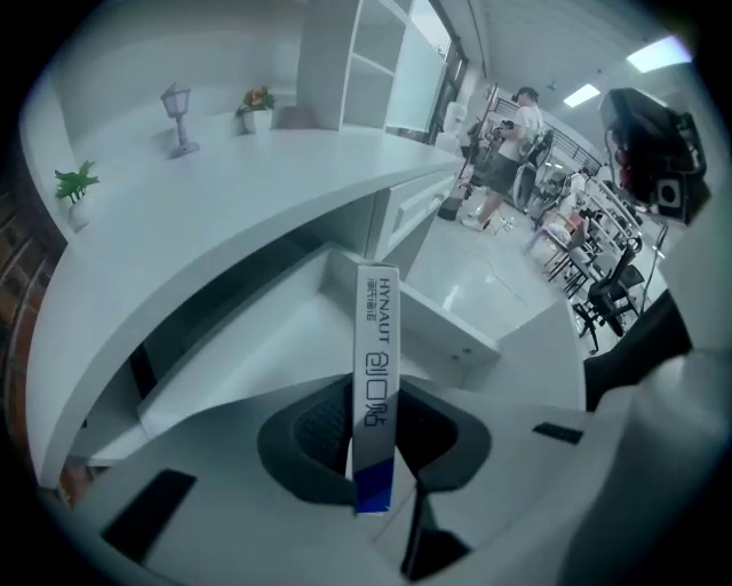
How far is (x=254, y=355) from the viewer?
0.218 meters

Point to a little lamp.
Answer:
(177,116)

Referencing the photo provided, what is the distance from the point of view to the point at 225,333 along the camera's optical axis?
15.9 cm

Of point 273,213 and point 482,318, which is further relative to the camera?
point 482,318

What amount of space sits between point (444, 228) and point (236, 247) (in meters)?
1.859

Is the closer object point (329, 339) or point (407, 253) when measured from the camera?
point (329, 339)

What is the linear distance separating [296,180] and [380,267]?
0.106 metres

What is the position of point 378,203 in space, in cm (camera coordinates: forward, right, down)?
(20.3, 1.2, -11.3)

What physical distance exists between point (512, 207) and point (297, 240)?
391.6 centimetres

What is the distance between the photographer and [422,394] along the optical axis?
70 mm

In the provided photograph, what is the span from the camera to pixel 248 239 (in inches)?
3.12

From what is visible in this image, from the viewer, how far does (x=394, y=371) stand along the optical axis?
7.9 cm

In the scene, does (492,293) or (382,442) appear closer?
(382,442)

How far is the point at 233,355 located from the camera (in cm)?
18.4

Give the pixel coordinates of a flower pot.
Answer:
(257, 107)

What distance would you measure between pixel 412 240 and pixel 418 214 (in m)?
0.485

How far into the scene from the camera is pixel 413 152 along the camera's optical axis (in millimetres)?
307

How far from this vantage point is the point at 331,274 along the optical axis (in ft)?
0.968

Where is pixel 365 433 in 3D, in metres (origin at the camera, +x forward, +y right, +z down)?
(0.074, -0.001, 0.072)
